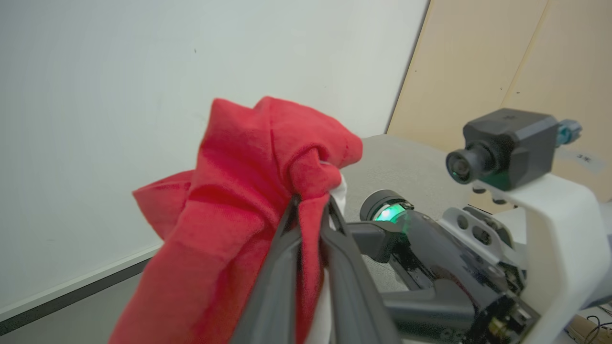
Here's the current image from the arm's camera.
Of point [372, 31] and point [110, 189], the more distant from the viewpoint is point [372, 31].
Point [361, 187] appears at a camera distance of 65.1 cm.
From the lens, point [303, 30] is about 76.1 cm away.
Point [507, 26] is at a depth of 91.0 cm.
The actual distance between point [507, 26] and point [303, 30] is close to 86.2 cm.
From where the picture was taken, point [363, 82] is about 119.9 cm away.
